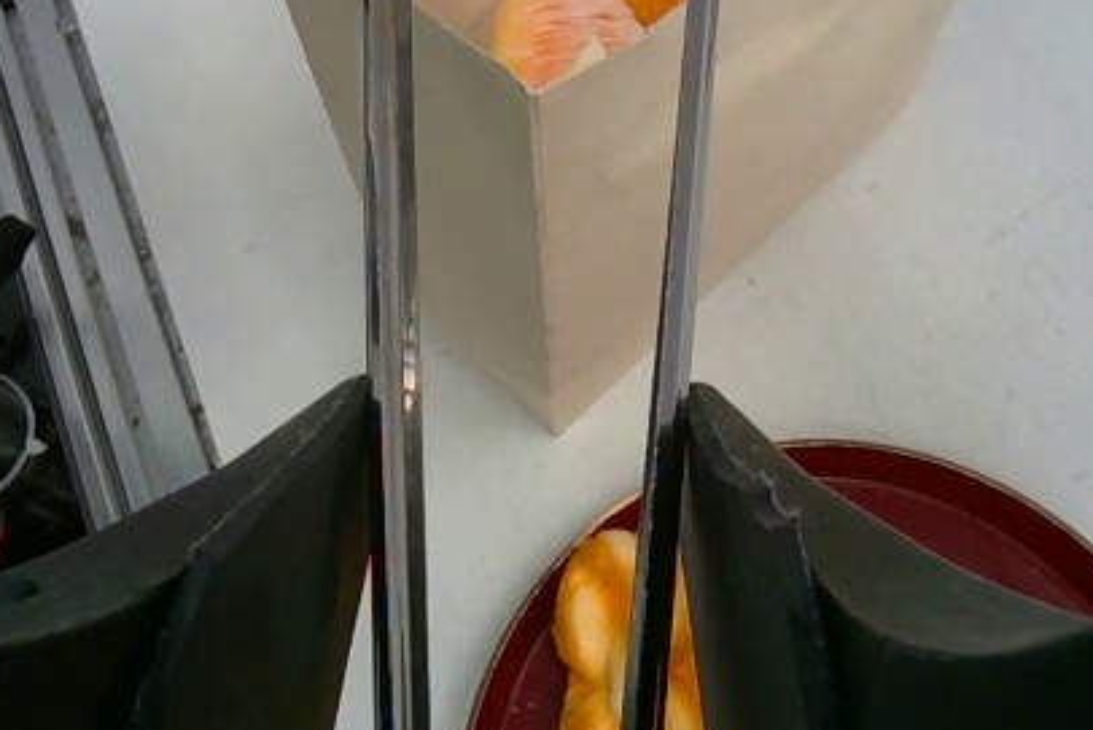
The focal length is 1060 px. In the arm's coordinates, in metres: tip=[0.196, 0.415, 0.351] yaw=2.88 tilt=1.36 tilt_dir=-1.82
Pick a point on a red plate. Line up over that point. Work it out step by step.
Red plate: pixel (1002, 558)
Where the gripper would land: (591, 679)
Offset right in the picture ≈ 0.177 m
Offset up in the picture ≈ 0.051 m
Picture right, in the arm's axes = (cos(yaw), sin(yaw)) = (cos(2.88), sin(2.88)) = (-0.966, 0.259)
Picture up, in the arm's axes = (-sin(yaw), cos(yaw)) = (-0.259, -0.966)
Move = offset right · picture right + offset up · picture up = 0.177 · (-0.966, 0.259) + 0.051 · (-0.259, -0.966) = (-0.184, -0.003) m
Goal = tip + move = (0.196, 0.415) + (-0.184, -0.003) = (0.012, 0.412) m
Distance to move = √((-0.184)² + (-0.003)²) = 0.184 m
Lined up before moving (within 0.02 m)? 0.184 ≥ 0.02, so no
